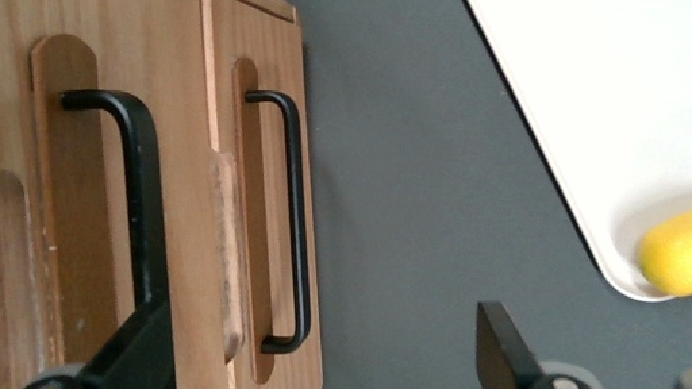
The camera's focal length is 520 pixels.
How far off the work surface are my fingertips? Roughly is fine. 0.29 m.
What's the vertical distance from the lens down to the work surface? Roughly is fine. 0.43 m.
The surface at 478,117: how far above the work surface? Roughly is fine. 0.00 m.
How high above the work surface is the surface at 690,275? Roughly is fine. 0.05 m.
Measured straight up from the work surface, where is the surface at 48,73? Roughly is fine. 0.28 m.
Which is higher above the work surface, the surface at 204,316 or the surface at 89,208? The surface at 89,208.
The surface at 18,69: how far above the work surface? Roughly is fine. 0.29 m.
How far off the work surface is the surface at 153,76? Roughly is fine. 0.21 m.
